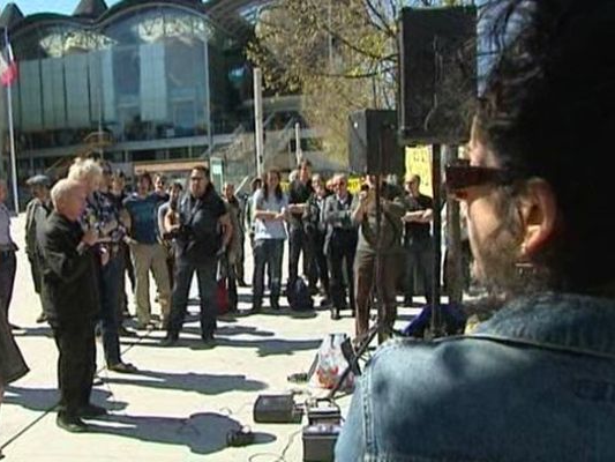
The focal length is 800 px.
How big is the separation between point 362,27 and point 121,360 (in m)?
6.41

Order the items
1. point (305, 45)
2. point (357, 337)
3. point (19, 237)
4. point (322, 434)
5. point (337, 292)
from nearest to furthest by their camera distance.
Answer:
point (322, 434)
point (357, 337)
point (337, 292)
point (305, 45)
point (19, 237)

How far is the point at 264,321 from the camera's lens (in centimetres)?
945

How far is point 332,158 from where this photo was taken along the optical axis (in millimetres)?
37861

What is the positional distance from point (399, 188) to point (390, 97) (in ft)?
19.2

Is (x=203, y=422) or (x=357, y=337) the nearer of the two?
(x=203, y=422)

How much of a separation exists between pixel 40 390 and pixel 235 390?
1.62 metres

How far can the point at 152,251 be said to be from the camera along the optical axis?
8.68 meters

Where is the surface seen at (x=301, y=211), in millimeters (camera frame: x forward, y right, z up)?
(10430, -75, 247)

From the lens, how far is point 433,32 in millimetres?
5284

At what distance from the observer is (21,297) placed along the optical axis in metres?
12.0

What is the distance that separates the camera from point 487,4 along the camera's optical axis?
912mm

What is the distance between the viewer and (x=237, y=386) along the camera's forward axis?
6.56 m

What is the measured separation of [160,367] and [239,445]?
91.1 inches

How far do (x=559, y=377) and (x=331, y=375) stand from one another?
5.55 m

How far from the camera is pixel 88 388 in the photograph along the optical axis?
5634 millimetres

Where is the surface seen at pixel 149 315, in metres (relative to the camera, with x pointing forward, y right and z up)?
(8.93, -1.76, -0.95)

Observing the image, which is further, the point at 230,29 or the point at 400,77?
the point at 230,29

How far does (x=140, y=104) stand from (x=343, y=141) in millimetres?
37026

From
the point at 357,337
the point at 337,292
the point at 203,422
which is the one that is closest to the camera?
the point at 203,422

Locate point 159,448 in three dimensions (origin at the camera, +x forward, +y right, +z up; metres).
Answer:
(5.10, -0.94, -1.38)

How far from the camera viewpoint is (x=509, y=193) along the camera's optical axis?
33.4 inches

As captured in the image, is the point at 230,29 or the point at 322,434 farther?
the point at 230,29
